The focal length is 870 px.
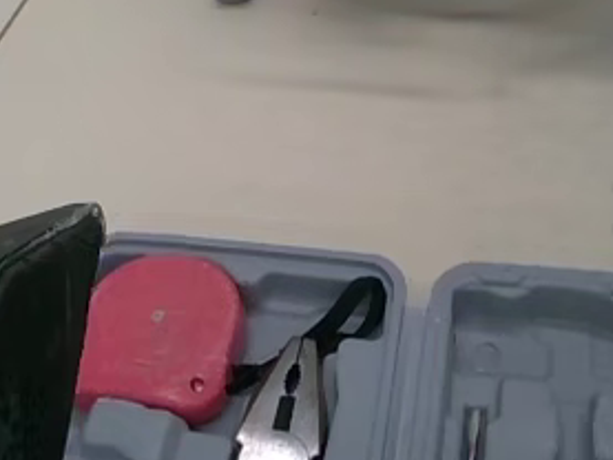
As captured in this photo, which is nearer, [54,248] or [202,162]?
[54,248]

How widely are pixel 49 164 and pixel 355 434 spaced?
193 mm

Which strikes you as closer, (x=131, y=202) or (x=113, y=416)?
(x=113, y=416)

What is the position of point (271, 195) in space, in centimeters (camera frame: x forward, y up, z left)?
(35.2, 1.4, 1.4)

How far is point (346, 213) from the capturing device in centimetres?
34.0

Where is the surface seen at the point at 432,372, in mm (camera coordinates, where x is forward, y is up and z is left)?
(274, -44, -39)

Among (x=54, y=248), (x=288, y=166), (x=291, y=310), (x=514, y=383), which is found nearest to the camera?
(x=54, y=248)

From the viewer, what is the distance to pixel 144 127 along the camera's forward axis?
389mm

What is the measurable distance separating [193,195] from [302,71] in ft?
0.271

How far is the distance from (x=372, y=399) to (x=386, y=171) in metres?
0.107

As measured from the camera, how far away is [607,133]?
0.347 meters

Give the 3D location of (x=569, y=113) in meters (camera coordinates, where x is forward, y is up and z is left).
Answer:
(0.356, 0.048, -0.109)

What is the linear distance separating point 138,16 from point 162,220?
14.2 centimetres

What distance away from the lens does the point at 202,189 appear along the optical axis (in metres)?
0.359

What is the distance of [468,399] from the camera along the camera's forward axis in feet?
0.896

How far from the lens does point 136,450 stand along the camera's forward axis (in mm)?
277

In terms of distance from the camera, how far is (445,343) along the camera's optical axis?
0.279 m

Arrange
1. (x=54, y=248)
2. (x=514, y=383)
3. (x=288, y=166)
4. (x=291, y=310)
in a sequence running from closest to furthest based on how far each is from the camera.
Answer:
(x=54, y=248) < (x=514, y=383) < (x=291, y=310) < (x=288, y=166)

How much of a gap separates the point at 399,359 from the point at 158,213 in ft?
0.410

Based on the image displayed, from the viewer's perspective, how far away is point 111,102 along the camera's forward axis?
404 millimetres

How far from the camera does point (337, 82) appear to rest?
388mm

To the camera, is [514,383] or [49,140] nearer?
[514,383]

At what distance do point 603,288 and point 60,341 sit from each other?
9.10 inches
